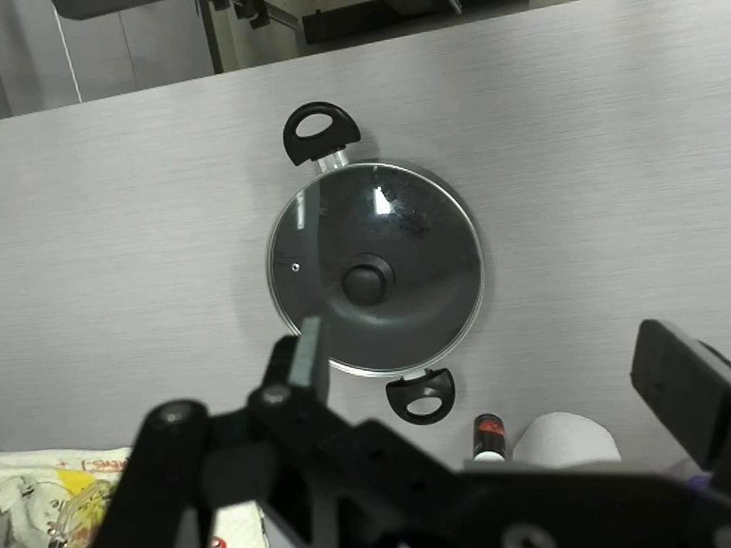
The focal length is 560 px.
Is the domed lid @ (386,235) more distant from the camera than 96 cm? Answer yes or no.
no

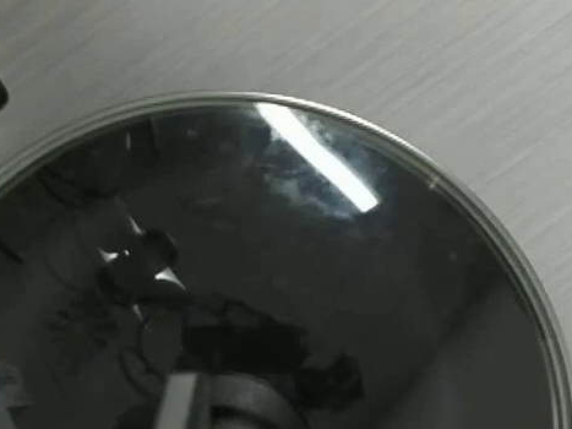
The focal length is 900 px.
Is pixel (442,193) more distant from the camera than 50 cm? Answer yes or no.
no

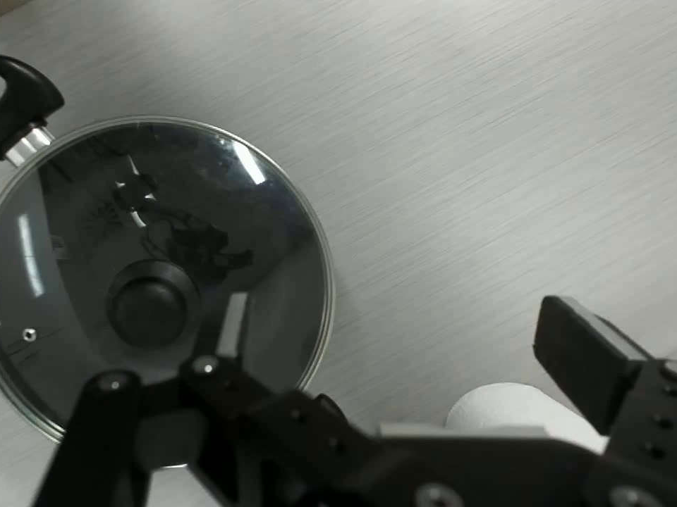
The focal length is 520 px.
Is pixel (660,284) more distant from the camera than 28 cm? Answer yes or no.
yes

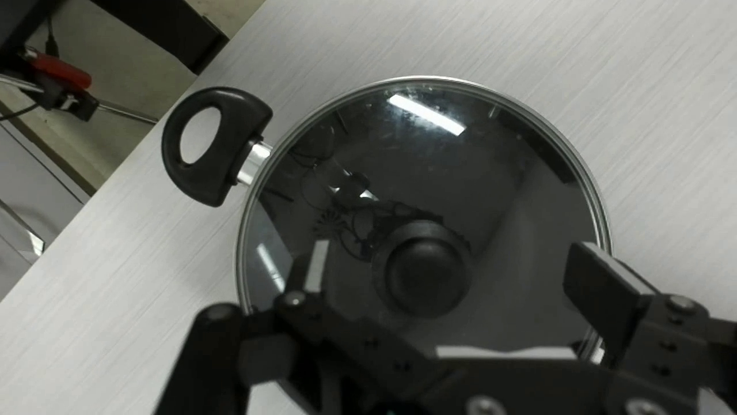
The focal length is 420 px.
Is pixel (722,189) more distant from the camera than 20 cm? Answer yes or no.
yes

